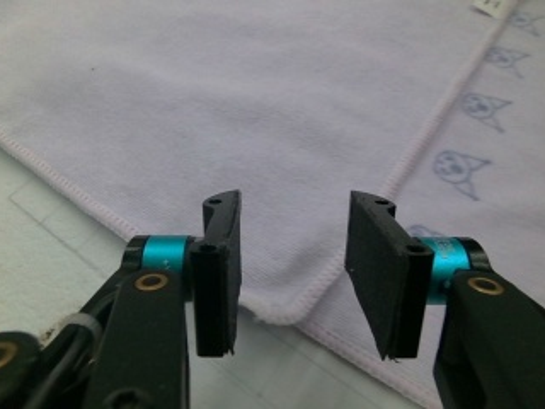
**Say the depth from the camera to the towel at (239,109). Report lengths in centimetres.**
20.3

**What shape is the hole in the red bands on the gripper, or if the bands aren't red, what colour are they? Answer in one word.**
Turquoise

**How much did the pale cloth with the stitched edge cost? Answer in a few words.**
Can't tell from the photo

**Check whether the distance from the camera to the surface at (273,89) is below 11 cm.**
no

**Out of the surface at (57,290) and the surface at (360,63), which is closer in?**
surface at (57,290)

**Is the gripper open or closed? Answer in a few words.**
It is open

